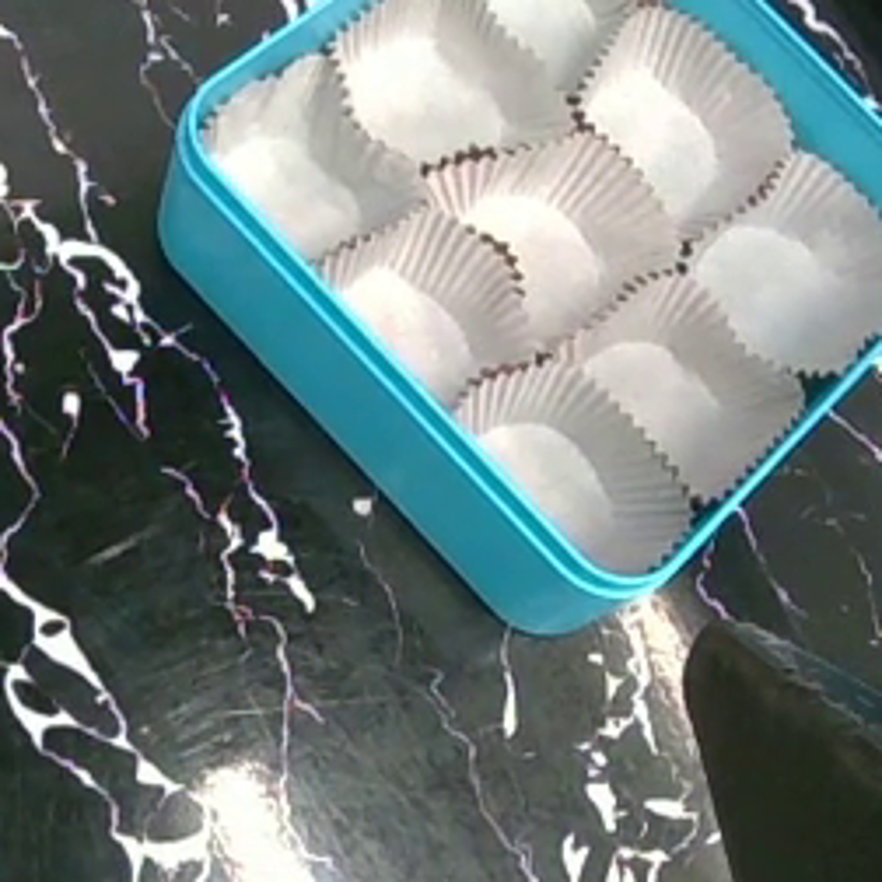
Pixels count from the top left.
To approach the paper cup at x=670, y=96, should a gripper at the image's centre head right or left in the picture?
Right.
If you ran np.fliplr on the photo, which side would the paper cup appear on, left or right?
Left.
